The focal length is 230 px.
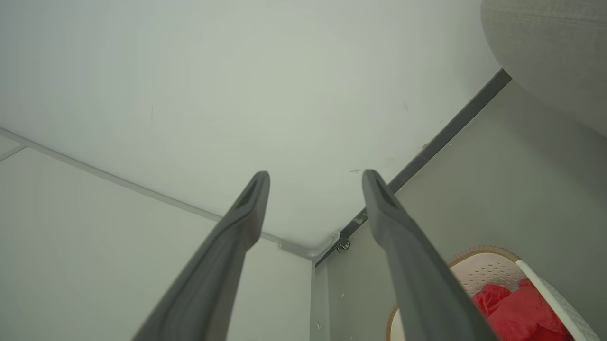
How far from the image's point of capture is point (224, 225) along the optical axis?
81mm

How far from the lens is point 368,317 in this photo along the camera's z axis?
0.73m

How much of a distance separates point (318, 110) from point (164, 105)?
0.47m

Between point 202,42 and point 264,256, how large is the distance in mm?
783

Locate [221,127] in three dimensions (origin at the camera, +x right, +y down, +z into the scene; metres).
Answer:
(-0.262, -0.134, 0.749)

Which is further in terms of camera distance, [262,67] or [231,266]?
[262,67]

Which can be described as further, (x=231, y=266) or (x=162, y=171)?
(x=162, y=171)

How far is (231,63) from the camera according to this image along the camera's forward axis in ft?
2.06

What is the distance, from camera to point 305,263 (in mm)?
1028

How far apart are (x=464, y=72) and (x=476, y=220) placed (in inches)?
15.04

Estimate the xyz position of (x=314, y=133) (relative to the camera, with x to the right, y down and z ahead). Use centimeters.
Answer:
(3.3, -11.1, 74.1)

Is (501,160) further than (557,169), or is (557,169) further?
(501,160)

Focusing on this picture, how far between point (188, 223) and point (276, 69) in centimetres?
67.4

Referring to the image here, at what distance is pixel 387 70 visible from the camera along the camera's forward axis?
61.8 centimetres

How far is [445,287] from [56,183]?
1.17m

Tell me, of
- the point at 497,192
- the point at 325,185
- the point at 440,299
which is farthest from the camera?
the point at 325,185

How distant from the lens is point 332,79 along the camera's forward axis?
63.9cm

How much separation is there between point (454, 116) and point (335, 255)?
2.379ft

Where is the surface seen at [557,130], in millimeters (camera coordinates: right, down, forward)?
(517, -80, 461)

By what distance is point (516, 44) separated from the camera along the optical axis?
291 mm

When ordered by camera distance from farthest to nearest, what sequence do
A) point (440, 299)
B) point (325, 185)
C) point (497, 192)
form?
point (325, 185), point (497, 192), point (440, 299)

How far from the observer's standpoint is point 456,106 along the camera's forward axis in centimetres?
66.7

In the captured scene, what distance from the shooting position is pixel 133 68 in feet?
2.11
